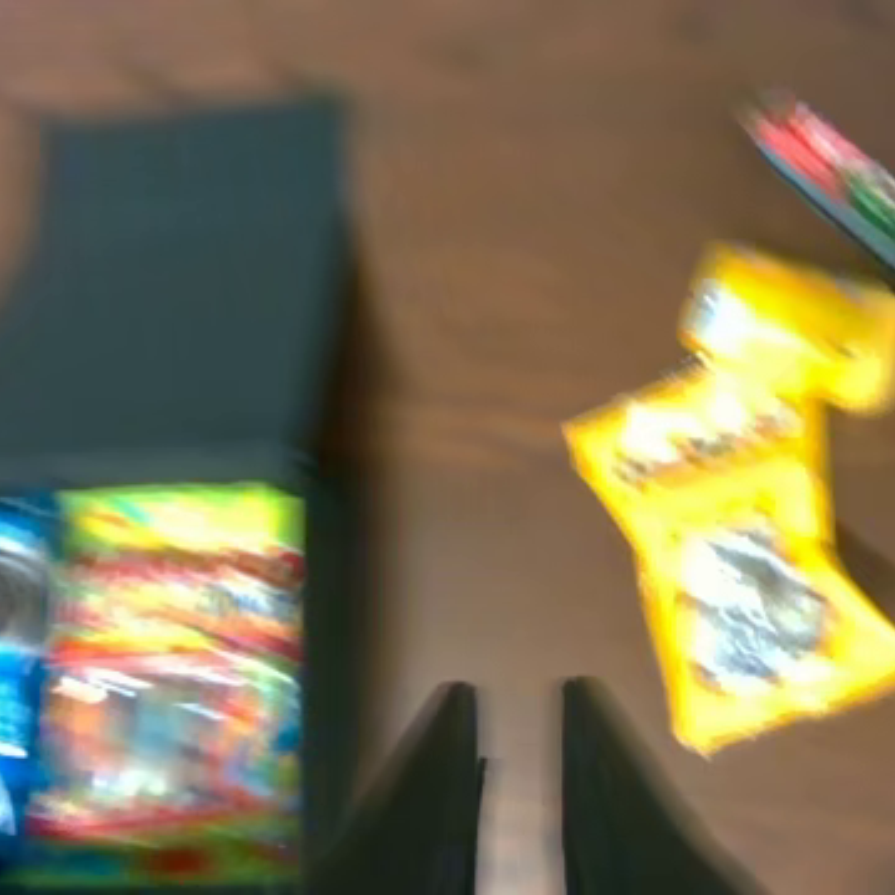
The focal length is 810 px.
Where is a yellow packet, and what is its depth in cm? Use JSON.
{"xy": [811, 331], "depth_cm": 36.1}
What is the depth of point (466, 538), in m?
0.408
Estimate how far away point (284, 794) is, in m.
0.367
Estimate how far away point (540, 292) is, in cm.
43.4
